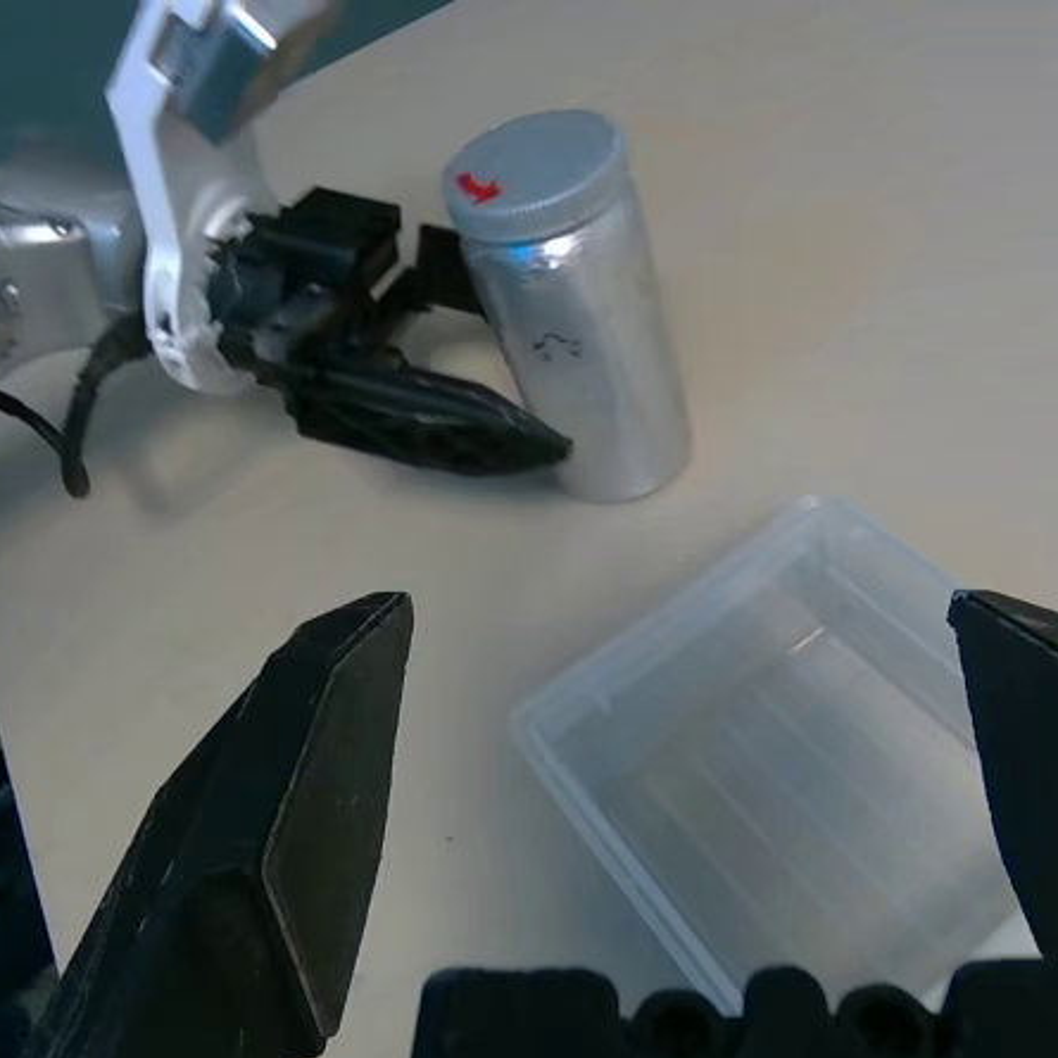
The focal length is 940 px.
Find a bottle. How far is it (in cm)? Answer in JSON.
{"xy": [576, 312], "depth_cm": 25.6}
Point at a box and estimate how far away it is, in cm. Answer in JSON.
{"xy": [776, 761], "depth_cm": 24.1}
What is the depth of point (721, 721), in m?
0.252
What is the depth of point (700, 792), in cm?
23.9
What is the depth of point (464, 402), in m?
0.269
